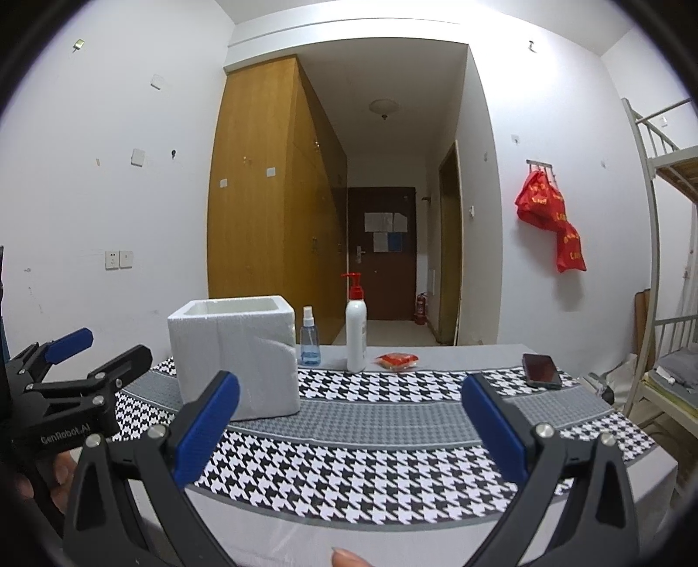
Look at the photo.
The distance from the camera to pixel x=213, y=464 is 243 mm.
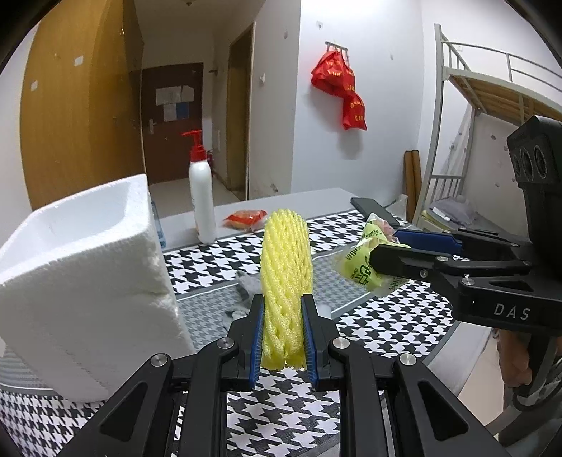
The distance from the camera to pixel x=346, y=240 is 419 mm.
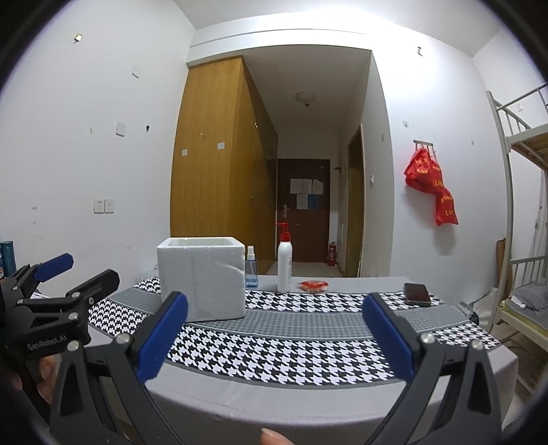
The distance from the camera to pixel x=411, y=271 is 1367 mm.
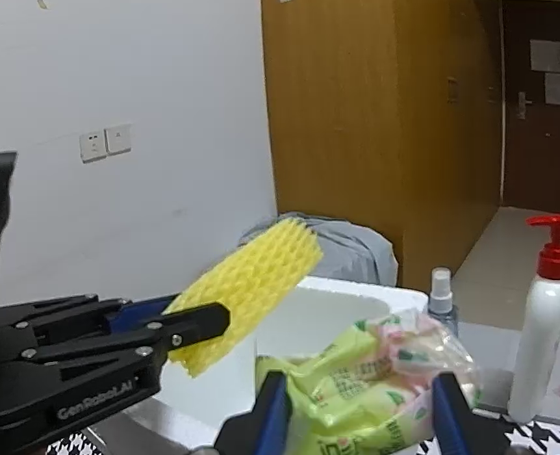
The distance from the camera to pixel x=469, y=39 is 2048 mm.
